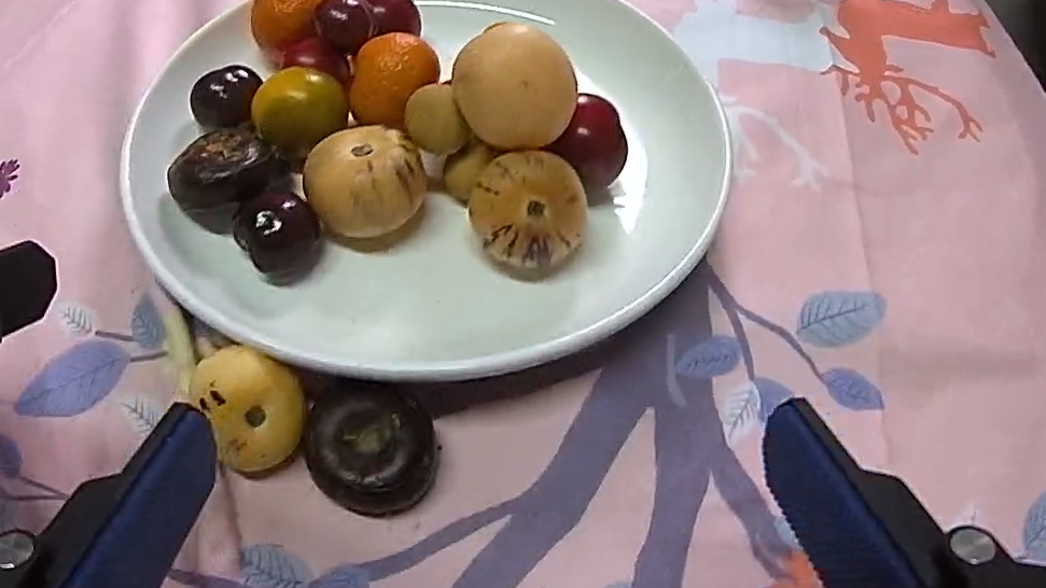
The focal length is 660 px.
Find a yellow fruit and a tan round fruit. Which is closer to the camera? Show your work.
Yellow fruit: at (247, 393), depth ≈ 18.2 cm
Tan round fruit: at (516, 87), depth ≈ 22.2 cm
Depths: 18.2 < 22.2
Closer to the camera: yellow fruit
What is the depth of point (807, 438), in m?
0.097
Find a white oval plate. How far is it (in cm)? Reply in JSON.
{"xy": [415, 311], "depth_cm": 23.4}
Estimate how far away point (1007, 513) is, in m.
0.173
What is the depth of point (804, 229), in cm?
27.2
